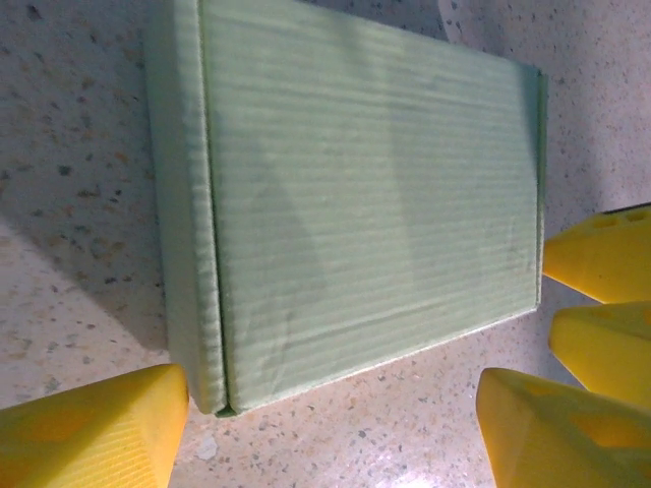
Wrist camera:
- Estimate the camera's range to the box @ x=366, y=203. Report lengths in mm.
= 116
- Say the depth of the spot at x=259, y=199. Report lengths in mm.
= 98
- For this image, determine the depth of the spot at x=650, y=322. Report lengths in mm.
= 108
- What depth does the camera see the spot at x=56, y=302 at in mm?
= 110
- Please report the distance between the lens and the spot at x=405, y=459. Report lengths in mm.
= 198
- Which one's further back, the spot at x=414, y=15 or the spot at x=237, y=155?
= spot at x=414, y=15
